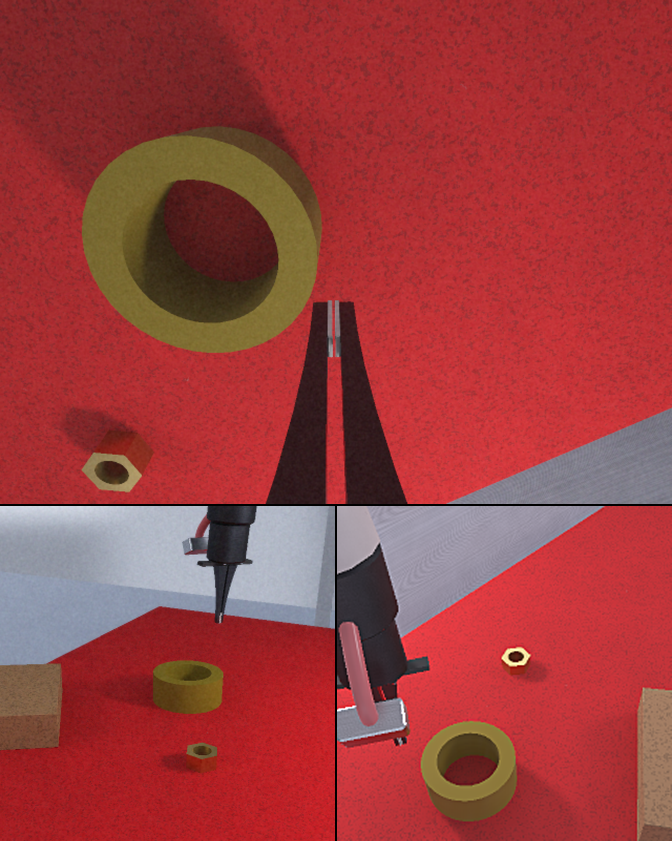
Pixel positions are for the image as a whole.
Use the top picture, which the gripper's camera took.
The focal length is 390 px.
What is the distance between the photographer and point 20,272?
0.250 metres

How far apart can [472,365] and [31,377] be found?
0.314m

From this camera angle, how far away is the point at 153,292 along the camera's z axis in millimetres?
206

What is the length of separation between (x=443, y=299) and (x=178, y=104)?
194 mm

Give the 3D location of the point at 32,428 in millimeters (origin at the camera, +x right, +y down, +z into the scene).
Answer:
(-233, 136, 301)

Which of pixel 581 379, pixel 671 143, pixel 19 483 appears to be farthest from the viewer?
pixel 19 483

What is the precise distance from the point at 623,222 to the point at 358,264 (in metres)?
0.159

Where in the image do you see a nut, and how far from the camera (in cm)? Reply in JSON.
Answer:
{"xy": [120, 451], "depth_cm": 28.4}

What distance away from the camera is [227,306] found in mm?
221

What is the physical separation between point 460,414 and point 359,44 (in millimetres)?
257

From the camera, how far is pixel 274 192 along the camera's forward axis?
0.179m

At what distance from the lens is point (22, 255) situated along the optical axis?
24.5 centimetres

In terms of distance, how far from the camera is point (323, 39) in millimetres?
197

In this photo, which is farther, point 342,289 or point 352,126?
point 342,289

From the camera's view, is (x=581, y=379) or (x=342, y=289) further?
(x=581, y=379)

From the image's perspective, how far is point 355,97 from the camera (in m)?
0.207

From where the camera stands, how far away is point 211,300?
22.6 cm

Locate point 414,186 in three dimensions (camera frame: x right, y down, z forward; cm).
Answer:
(4.5, -3.8, 22.5)
